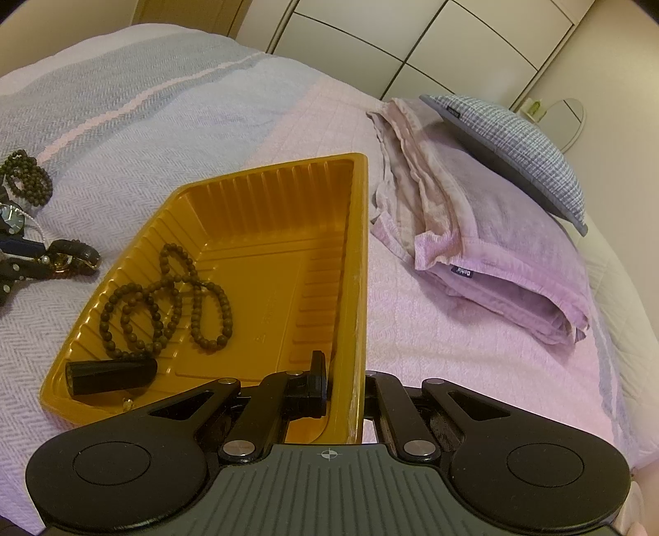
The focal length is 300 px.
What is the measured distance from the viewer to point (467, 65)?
1.545 metres

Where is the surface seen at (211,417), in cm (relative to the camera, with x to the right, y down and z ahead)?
(-2.8, 3.2, 6.7)

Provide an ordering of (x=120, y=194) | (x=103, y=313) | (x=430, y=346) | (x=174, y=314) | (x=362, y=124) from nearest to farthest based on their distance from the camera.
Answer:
(x=103, y=313)
(x=174, y=314)
(x=120, y=194)
(x=430, y=346)
(x=362, y=124)

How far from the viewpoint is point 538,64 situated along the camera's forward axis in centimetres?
136.3

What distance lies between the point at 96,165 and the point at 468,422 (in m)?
0.435

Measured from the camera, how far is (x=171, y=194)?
28.9 centimetres

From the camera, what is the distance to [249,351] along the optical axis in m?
0.201

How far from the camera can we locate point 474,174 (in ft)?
1.522

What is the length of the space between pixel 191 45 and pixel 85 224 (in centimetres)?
87.3

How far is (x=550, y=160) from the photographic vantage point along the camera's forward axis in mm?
467

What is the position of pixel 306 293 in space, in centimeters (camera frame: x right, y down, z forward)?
(-1.6, 0.6, 23.0)

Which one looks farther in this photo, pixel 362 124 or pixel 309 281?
pixel 362 124

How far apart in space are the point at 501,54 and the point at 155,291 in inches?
92.81

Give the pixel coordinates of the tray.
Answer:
[354, 289]

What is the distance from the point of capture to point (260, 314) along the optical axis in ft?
0.737

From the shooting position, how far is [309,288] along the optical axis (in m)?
0.231

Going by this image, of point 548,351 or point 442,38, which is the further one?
point 442,38

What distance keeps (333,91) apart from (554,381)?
1.068 m
